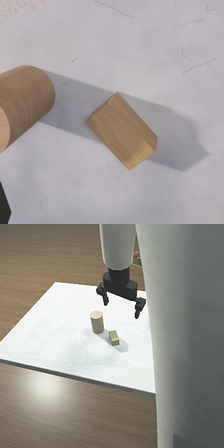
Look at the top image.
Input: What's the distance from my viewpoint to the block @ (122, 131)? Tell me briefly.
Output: Its depth is about 9.3 in.
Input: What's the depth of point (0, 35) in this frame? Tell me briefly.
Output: Roughly 10.2 in from the viewpoint.
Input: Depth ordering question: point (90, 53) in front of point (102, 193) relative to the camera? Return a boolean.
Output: true
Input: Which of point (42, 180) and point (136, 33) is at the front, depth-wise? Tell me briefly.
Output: Pretty sure it's point (136, 33).
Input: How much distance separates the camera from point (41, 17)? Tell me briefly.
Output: Its depth is about 9.8 in.
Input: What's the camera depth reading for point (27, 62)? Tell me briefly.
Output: Its depth is about 10.4 in.
